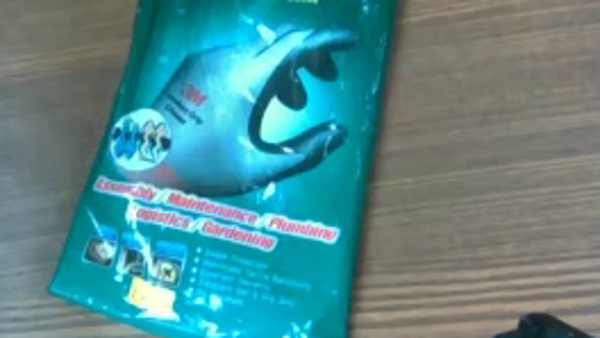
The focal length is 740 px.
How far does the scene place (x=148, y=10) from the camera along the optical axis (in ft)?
1.222

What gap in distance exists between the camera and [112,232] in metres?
0.345

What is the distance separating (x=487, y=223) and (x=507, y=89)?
6.7cm

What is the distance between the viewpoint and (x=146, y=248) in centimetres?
34.3

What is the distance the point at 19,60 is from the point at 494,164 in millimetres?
250

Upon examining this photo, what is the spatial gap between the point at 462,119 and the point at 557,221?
0.062 m

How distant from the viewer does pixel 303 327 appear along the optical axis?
341 mm

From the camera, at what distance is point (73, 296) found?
34.1cm

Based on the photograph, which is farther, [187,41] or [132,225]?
[187,41]

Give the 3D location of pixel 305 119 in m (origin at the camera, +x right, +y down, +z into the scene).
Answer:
(0.001, -0.024, 0.362)

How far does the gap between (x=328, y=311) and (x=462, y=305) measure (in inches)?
2.46

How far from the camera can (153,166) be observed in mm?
352

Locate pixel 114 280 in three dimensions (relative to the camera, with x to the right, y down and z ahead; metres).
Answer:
(-0.086, 0.052, 0.341)

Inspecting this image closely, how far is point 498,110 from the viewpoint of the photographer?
379 millimetres

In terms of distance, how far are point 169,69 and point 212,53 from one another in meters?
0.023

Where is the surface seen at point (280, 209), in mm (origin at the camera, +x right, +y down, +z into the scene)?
(-10, 18, 351)

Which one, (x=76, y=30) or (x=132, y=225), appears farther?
(x=76, y=30)

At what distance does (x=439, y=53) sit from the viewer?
385 millimetres

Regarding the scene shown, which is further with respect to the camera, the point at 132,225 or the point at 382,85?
the point at 382,85

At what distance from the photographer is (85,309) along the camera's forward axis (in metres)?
0.358

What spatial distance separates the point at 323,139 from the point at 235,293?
8.3 cm
